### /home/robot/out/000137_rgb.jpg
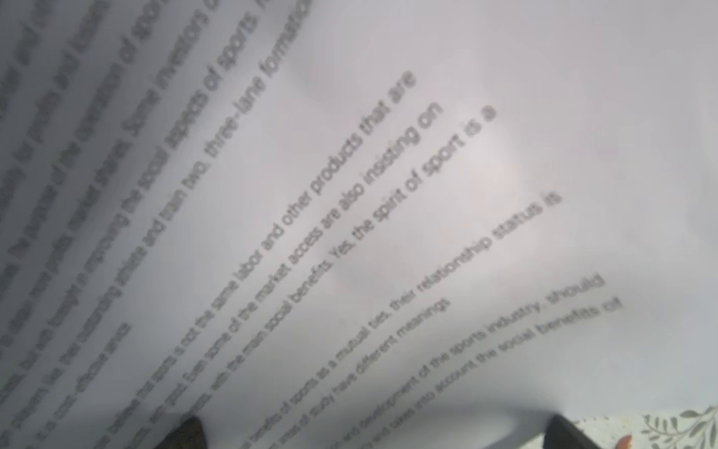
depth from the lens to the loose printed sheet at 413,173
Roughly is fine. 7 cm
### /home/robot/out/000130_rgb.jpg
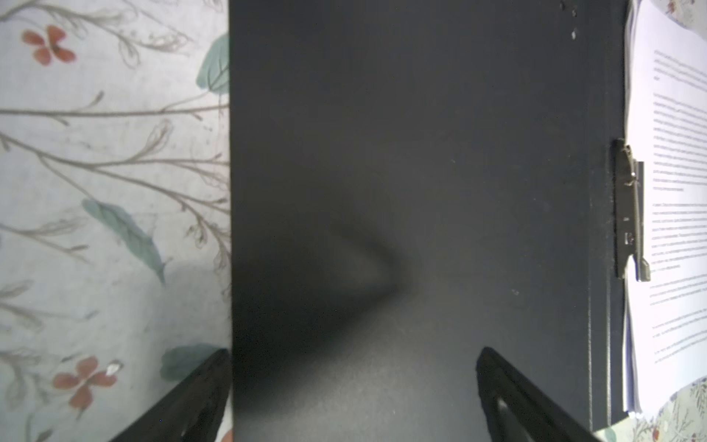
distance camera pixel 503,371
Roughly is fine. 8 cm
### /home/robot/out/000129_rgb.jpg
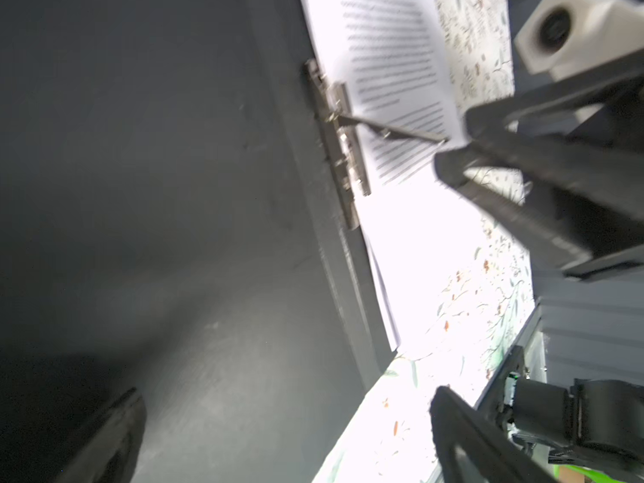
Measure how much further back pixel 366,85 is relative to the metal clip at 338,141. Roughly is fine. 3 cm
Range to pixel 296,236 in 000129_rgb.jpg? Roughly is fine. 16 cm
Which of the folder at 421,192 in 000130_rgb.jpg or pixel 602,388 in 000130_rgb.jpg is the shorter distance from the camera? the folder at 421,192 in 000130_rgb.jpg
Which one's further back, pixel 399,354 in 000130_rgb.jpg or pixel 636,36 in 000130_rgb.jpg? pixel 636,36 in 000130_rgb.jpg
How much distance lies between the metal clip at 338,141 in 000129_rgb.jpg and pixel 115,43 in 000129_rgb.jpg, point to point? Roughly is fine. 13 cm
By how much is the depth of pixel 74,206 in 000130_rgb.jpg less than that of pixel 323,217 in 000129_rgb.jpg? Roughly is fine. 9 cm
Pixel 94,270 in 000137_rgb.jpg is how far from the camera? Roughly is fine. 8 cm
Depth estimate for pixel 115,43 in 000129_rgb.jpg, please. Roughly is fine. 9 cm
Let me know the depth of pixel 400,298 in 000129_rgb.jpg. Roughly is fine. 25 cm
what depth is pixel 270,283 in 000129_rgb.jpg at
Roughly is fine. 14 cm
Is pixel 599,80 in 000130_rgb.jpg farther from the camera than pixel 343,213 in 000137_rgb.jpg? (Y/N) Y
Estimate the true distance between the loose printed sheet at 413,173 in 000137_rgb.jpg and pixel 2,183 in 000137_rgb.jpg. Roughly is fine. 8 cm
